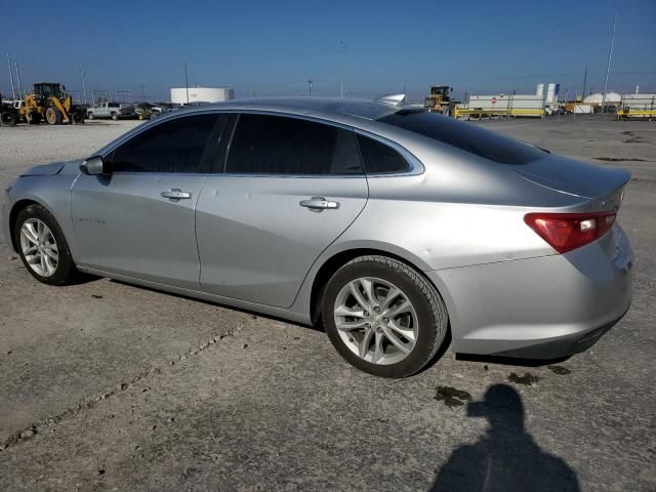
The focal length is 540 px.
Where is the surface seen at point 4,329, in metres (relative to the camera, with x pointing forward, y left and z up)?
(3.77, 2.26, -0.58)

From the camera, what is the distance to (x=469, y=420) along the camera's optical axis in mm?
2711

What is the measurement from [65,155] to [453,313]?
15.8m

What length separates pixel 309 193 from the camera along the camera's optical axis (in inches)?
124

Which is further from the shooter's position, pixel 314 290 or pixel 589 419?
pixel 314 290

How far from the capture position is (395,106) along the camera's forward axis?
3678mm

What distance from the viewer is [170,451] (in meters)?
2.47

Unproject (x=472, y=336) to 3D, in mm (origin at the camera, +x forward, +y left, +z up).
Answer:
(2812, -751, -473)

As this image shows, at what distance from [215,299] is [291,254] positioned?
0.80 m

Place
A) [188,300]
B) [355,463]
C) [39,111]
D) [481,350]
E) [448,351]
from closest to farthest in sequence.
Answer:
[355,463] → [481,350] → [448,351] → [188,300] → [39,111]

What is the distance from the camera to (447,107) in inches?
2000

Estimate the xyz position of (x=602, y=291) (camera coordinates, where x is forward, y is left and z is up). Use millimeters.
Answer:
(2652, -1348, -224)

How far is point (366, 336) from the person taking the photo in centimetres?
310

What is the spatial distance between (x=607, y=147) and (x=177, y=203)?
1946 centimetres

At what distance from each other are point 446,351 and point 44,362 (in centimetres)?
250

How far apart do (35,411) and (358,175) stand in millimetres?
2102

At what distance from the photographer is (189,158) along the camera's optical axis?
146 inches

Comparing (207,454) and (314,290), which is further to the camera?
(314,290)

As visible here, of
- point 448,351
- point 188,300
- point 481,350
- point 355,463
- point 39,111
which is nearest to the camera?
point 355,463

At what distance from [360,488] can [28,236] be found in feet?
12.2

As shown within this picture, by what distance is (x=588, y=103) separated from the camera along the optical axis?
75.7m

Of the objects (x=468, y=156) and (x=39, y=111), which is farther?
(x=39, y=111)

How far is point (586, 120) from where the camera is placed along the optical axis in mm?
46344
